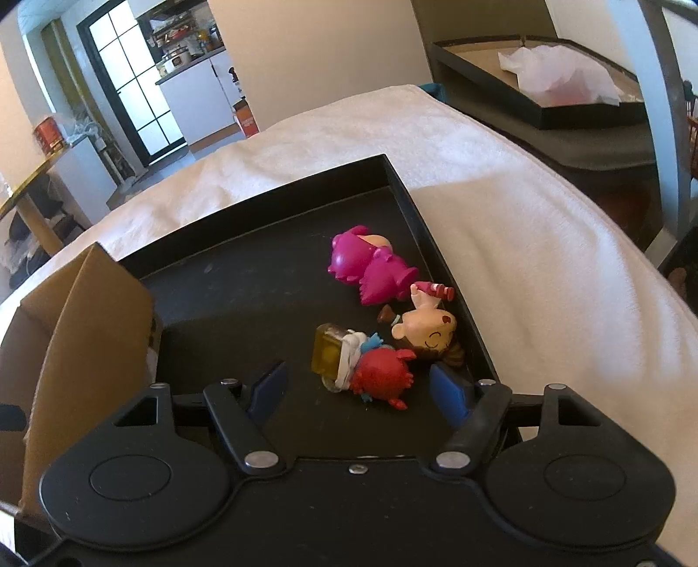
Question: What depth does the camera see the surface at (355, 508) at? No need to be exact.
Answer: 0.04 m

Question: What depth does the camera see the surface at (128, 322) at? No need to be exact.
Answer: 0.18 m

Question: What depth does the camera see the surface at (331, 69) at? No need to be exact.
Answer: 1.21 m

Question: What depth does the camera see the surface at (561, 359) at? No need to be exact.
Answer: 0.14 m

